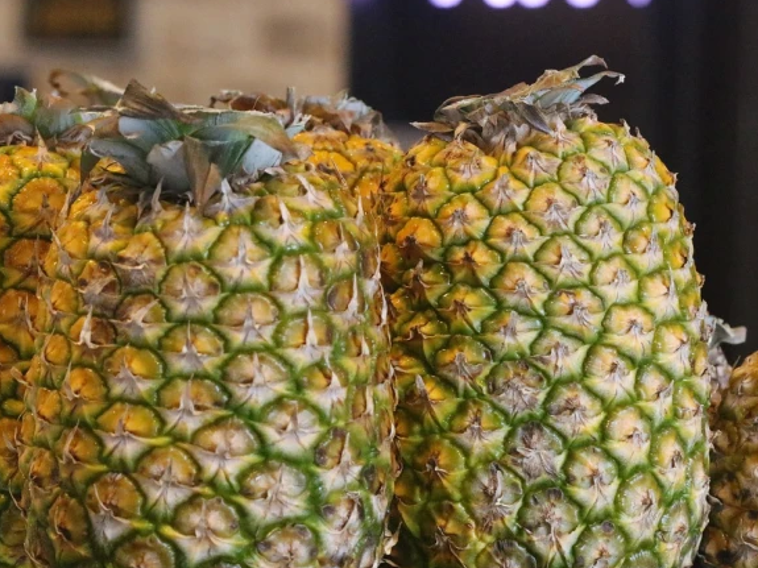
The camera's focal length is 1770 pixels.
Does the pineapple crown at 185,144 sit beyond the 100 centimetres mark from the camera?
a: No
b: Yes
a: No
Could you estimate how far the small pineapple at 543,367 is from the camera?
a: 92.8 centimetres
b: 32.9 centimetres
c: 65.7 centimetres
d: 46.5 centimetres
c: 65.7 centimetres
From where this photo was taken, how far away is pixel 618,542?
a: 66.5 centimetres
b: 135.0 centimetres
c: 32.8 centimetres
d: 273.8 centimetres
a: 66.5 centimetres
Pixel 343,220 is how far from the camera?
a: 64.2 centimetres
b: 34.6 centimetres
a: 64.2 centimetres
In this picture, how far from the camera is pixel 251,252?
a: 61.5 centimetres
b: 117.4 centimetres
a: 61.5 centimetres
What distance is pixel 239,456 from the camera at?
a: 35.9 centimetres
b: 60.9 centimetres
b: 60.9 centimetres
